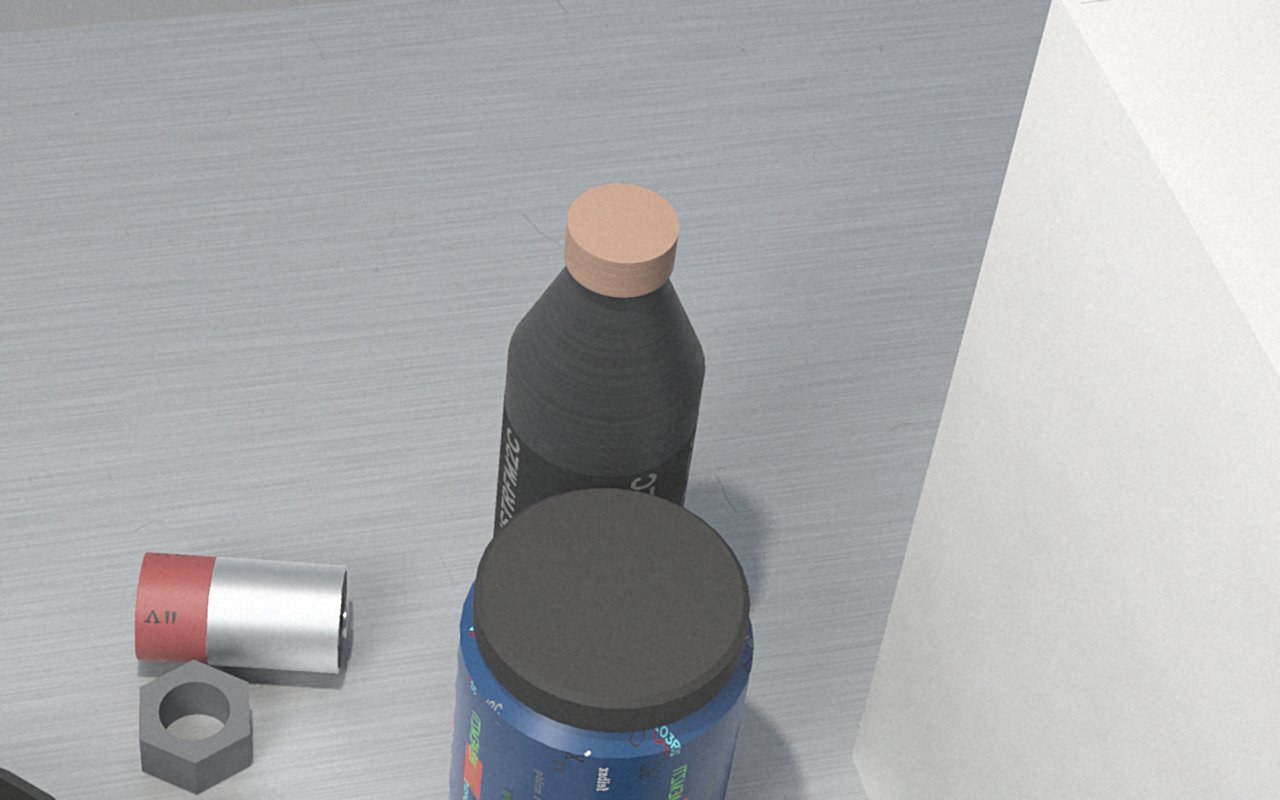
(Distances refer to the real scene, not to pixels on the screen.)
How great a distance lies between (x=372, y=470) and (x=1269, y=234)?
399 millimetres

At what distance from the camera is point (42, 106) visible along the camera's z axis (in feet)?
3.21

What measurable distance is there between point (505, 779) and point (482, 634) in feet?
0.15

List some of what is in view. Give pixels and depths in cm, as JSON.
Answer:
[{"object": "battery", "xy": [241, 612], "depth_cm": 79.8}, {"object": "jar", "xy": [601, 655], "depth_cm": 70.2}]

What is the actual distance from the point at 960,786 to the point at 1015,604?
0.08 meters

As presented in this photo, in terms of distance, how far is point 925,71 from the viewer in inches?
40.76

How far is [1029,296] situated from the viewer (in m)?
0.63

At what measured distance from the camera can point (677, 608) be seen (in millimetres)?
714

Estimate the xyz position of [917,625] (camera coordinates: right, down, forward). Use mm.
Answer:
(77, 63, 744)

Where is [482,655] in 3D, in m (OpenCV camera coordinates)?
(-0.042, 0.068, 0.713)

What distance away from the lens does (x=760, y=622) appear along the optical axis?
33.50 inches

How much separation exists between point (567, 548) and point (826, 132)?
12.93 inches

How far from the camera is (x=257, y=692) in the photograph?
2.677 feet

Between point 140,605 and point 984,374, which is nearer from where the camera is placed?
point 984,374

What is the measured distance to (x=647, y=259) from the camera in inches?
27.69

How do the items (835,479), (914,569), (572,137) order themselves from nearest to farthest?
(914,569) < (835,479) < (572,137)

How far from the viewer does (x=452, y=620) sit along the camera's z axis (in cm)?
84.1

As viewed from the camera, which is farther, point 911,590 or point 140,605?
point 140,605
